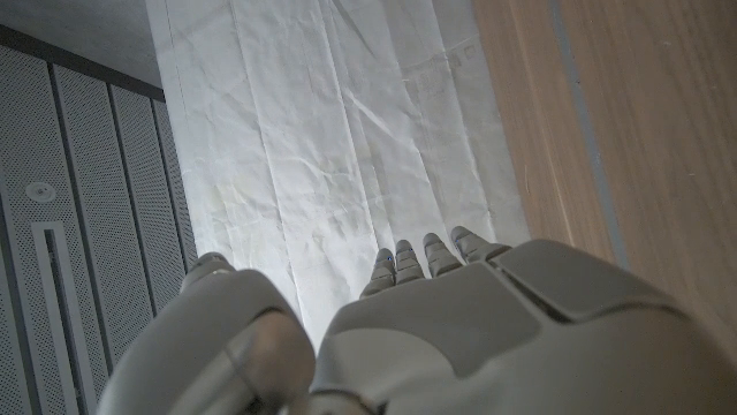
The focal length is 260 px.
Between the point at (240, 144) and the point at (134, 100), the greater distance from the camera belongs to the point at (134, 100).
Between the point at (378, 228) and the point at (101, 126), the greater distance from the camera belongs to the point at (101, 126).
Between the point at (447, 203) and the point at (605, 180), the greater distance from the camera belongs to the point at (447, 203).
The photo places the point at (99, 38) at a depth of 112.4 centimetres.
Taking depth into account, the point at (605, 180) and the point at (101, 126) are 175.8 centimetres apart.
